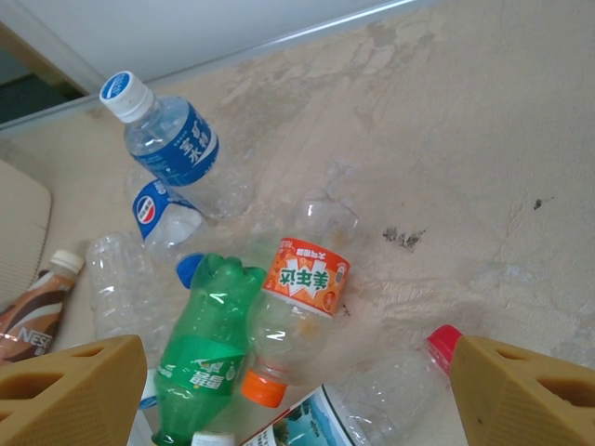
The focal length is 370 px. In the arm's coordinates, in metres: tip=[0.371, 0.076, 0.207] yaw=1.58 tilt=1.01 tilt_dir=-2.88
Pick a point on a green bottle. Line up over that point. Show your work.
Green bottle: pixel (204, 344)
Where the gripper would land: (403, 393)
Offset right in the image ≈ -0.131 m
Offset up in the image ≈ 0.033 m
Image right, in the arm's axes = (cos(yaw), sin(yaw)) = (cos(1.58), sin(1.58)) = (-0.009, 1.000)
Image up, in the arm's axes = (-sin(yaw), cos(yaw)) = (-1.000, -0.009)
Move = offset right · image right + offset up · image up = -0.131 · (-0.009, 1.000) + 0.033 · (-1.000, -0.009) = (-0.032, -0.131) m
New position = tip + move = (0.371, 0.076) + (-0.032, -0.131) = (0.339, -0.055) m
Length of the move = √((-0.032)² + (-0.131)²) = 0.135 m
Lined up already (within 0.02 m)? 0.135 ≥ 0.02, so no
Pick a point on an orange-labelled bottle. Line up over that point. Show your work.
Orange-labelled bottle: pixel (303, 297)
Where the gripper would land: (403, 393)
Offset right in the image ≈ -0.051 m
Offset up in the image ≈ 0.058 m
Image right, in the arm's axes = (cos(yaw), sin(yaw)) = (cos(1.58), sin(1.58)) = (-0.009, 1.000)
Image up, in the arm's axes = (-sin(yaw), cos(yaw)) = (-1.000, -0.009)
Move = offset right · image right + offset up · image up = -0.051 · (-0.009, 1.000) + 0.058 · (-1.000, -0.009) = (-0.058, -0.052) m
New position = tip + move = (0.371, 0.076) + (-0.058, -0.052) = (0.313, 0.024) m
Length of the move = √((-0.058)² + (-0.052)²) = 0.078 m
Lined up already (within 0.02 m)? 0.078 ≥ 0.02, so no
